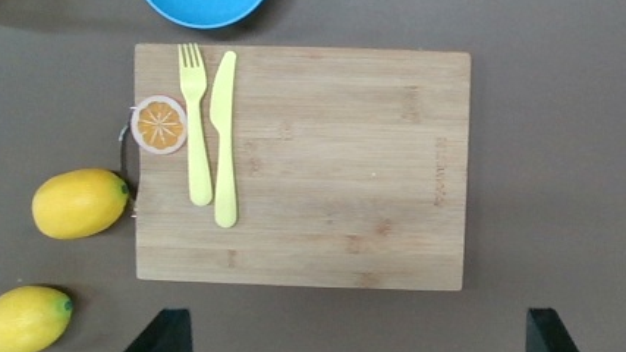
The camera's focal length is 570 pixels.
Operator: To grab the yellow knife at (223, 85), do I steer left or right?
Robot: left
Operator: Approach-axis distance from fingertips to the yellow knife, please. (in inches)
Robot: 15.5
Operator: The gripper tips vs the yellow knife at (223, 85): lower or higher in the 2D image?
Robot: lower
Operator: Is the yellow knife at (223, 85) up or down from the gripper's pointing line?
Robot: up
